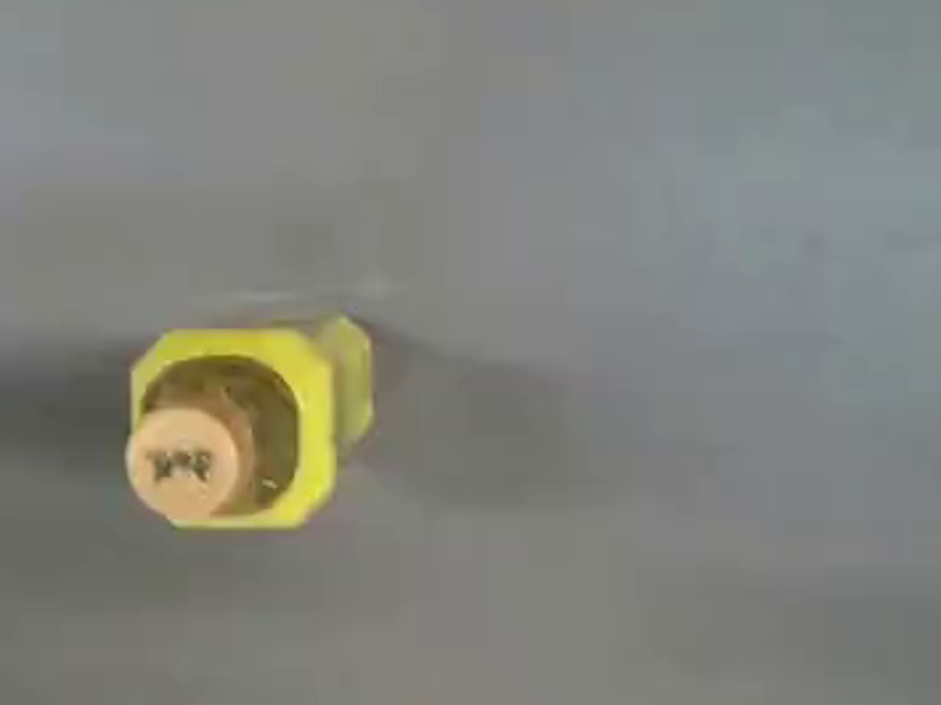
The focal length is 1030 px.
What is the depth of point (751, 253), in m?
0.45
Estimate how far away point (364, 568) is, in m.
0.47
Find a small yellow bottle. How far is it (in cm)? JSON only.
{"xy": [247, 412], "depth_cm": 28.1}
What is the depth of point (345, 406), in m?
0.39
